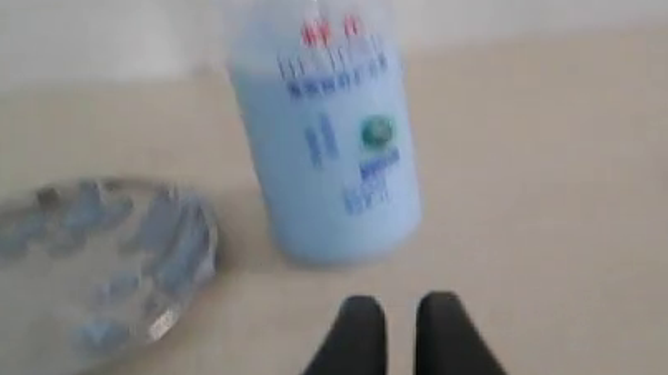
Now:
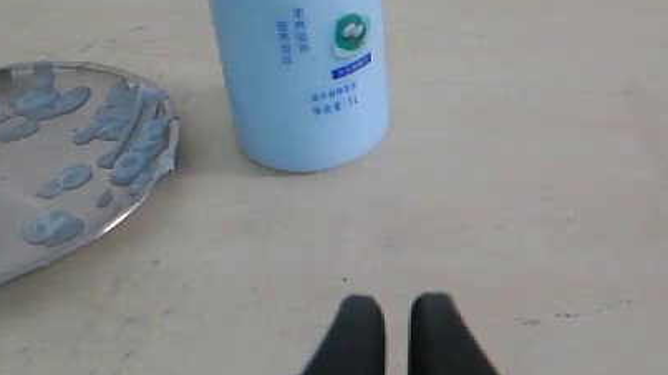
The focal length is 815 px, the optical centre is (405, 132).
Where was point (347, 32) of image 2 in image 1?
[373, 133]
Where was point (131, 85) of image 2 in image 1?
[171, 196]
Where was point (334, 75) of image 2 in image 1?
[363, 174]
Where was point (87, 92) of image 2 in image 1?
[130, 204]
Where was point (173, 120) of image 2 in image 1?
[211, 226]
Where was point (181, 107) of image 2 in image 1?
[220, 213]
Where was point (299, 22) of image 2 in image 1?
[326, 129]
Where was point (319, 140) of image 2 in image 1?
[353, 234]
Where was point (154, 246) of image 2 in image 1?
[197, 349]
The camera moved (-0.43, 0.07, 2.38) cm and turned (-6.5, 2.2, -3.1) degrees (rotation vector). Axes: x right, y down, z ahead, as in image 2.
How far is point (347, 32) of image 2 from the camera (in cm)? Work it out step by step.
In image 1: (373, 133)
Lens distortion: small
Without the rotation = (373, 133) rotated by (6.5, -2.2, 3.1) degrees = (344, 37)
Shift in y = 37 − 32 = 5 px, too small to triangulate
Depth by eye ≈ 39.7 cm
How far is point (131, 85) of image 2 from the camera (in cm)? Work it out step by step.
In image 1: (171, 196)
Lens distortion: small
Without the rotation = (171, 196) rotated by (6.5, -2.2, 3.1) degrees = (136, 90)
Shift in x = 136 − 131 = 5 px, too small to triangulate
Depth by eye ≈ 49.8 cm
